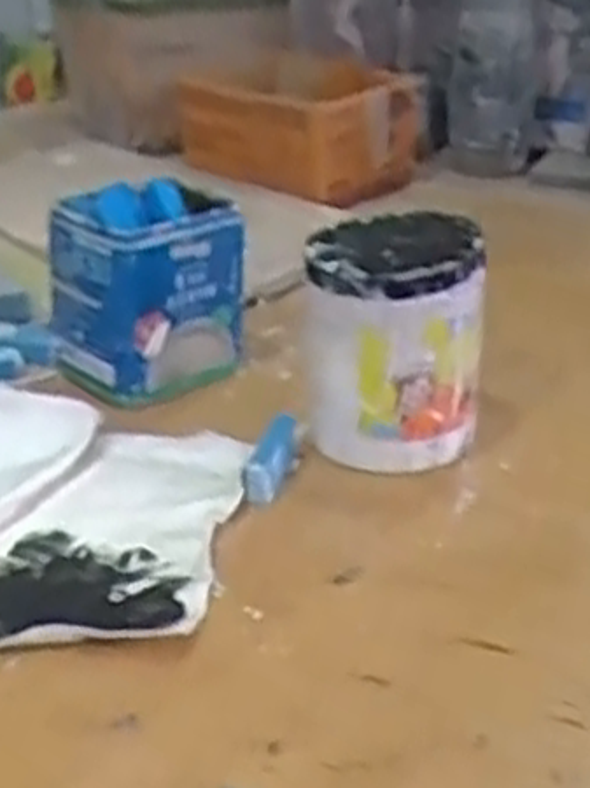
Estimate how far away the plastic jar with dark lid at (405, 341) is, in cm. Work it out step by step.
Opposite edges: (394, 213), (394, 473)
Real size ≈ 15.1 cm
Size in the image = 473 - 213 = 260 px
Focal length ≈ 1270 px
Depth = focal length * real size / size in the image = 1270 * 15.1 / 260 = 73.8 cm
